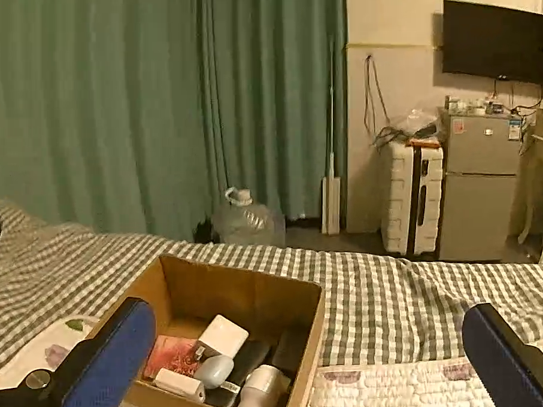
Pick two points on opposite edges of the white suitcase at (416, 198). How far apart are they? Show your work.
Actual span ≈ 29.8 cm
Edges: (384, 198), (441, 198)
Apparent span = 441 - 384 = 57 px
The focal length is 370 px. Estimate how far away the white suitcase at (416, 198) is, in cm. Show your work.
Depth = focal length * actual span / apparent span = 370 * 29.8 / 57 = 193.4 cm
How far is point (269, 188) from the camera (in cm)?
246.4
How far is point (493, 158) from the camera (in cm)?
173.4
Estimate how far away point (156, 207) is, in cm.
180.5
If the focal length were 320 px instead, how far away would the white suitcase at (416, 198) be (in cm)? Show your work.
Depth = focal length * actual span / apparent span = 320 * 29.8 / 57 = 167.3 cm
